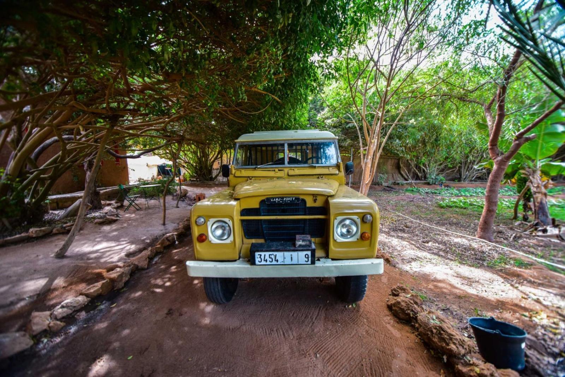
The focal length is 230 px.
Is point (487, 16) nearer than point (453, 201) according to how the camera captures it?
Yes

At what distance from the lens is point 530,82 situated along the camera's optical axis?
1.61 metres

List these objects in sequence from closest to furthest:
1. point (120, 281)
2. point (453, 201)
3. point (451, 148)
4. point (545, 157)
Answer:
point (545, 157) < point (120, 281) < point (453, 201) < point (451, 148)

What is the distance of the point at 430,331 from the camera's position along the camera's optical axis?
2.22 m

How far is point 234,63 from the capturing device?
147 inches

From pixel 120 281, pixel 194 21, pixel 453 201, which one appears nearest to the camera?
pixel 194 21

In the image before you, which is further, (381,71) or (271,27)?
(381,71)

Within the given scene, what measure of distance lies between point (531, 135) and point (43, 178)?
358 inches

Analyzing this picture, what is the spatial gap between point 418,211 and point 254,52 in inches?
301

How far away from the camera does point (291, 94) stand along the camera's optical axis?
5676mm

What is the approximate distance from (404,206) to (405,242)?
181 inches

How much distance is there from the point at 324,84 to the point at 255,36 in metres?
5.14

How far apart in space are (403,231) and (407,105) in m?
4.69

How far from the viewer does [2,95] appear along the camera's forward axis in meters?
1.42

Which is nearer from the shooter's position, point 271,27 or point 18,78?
point 18,78

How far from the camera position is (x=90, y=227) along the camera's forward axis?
645 centimetres

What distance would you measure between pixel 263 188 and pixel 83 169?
1110cm

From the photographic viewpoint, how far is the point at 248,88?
15.9 feet

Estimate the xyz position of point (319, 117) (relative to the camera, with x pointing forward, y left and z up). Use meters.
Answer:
(13.60, -2.20, 4.22)

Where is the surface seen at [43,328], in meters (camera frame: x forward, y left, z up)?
(2.48, 2.59, -1.52)

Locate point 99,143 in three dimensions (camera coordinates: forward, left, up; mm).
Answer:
(6070, 4873, 1191)

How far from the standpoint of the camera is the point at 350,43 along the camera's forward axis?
19.4 ft

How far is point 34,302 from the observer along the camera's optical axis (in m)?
2.76
